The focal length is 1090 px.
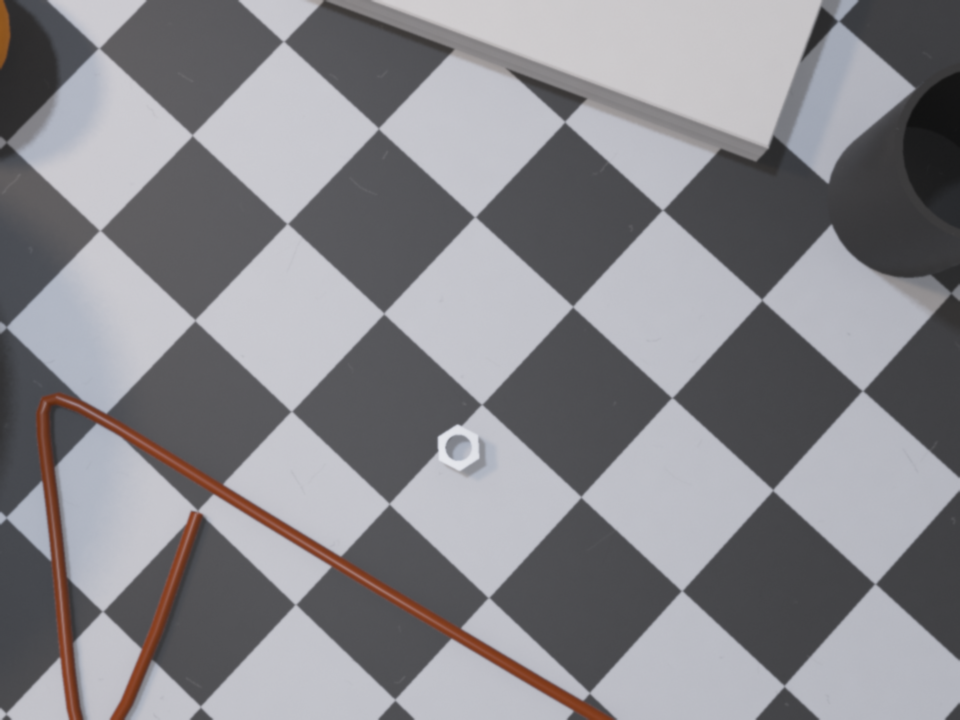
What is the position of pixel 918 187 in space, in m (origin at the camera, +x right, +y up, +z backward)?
(0.182, 0.072, -0.452)

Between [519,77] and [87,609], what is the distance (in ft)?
0.929

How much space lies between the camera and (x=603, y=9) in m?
0.441

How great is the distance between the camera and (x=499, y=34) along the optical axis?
1.445ft

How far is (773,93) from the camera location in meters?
0.438

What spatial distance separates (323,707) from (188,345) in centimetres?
15.8

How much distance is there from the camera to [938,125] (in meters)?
0.447

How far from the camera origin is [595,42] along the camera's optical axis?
17.33 inches

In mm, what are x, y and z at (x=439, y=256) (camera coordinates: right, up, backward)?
(-17, 43, -455)

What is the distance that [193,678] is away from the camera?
44.1cm

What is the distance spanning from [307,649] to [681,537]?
6.24 inches

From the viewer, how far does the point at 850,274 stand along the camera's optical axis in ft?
1.488

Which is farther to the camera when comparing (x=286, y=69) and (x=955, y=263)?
(x=286, y=69)

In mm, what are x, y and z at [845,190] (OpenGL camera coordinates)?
(145, 67, -433)

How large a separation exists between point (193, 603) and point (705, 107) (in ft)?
0.945

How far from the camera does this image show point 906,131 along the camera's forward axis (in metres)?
0.454

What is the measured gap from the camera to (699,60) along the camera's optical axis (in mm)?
439

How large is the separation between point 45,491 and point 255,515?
3.39 inches

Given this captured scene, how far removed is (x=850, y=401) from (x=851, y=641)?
97mm
